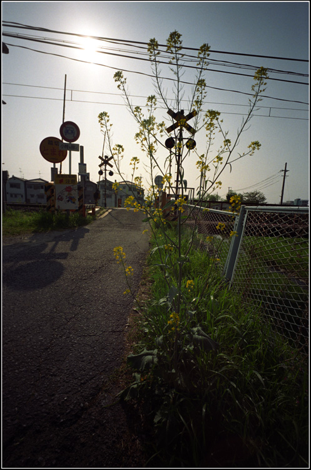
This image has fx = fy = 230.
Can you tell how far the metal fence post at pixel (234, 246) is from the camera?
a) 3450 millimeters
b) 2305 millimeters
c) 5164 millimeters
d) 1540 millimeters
a
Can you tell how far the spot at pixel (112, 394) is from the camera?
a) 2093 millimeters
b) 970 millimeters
a
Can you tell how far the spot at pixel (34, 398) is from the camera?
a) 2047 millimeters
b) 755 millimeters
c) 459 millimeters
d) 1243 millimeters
a
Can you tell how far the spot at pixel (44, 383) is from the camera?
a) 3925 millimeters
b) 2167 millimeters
b
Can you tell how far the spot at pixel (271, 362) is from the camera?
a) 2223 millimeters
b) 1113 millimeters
a
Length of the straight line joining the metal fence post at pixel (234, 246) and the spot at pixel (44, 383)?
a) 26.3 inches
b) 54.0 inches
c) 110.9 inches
c
